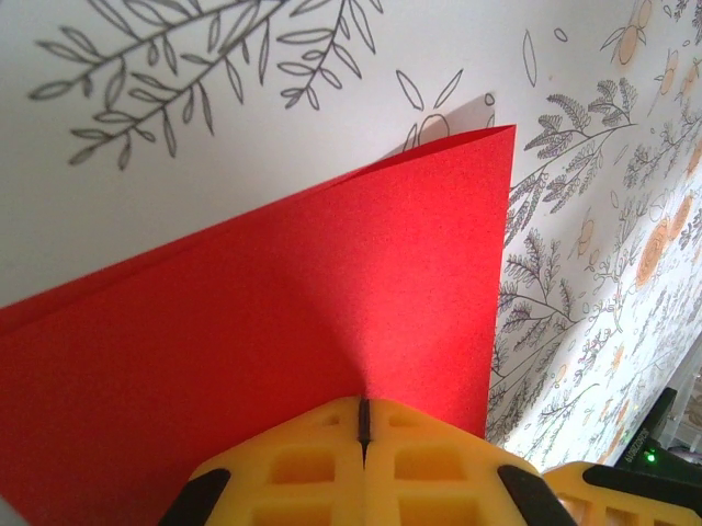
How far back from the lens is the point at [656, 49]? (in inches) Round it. 6
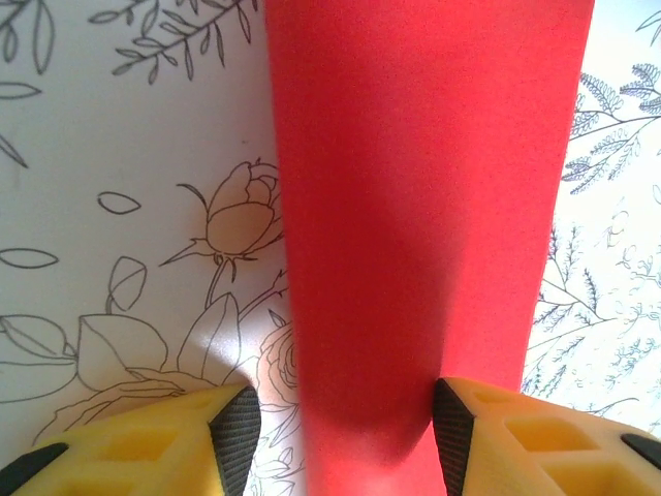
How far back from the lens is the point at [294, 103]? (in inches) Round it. 3
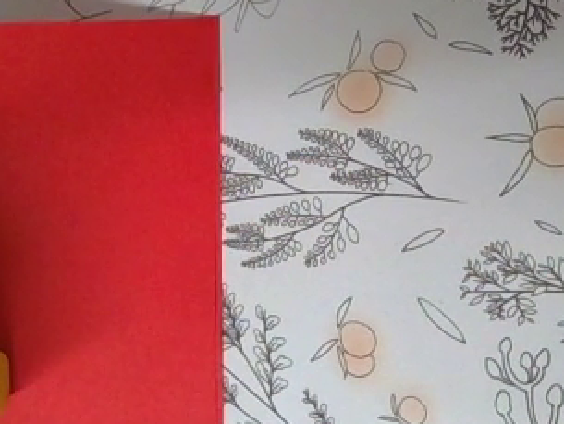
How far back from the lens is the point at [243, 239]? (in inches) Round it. 8
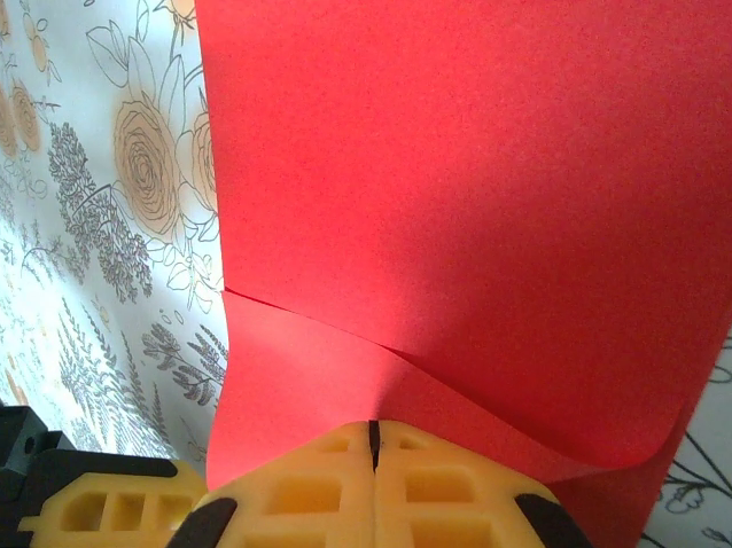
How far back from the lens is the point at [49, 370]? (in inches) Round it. 12
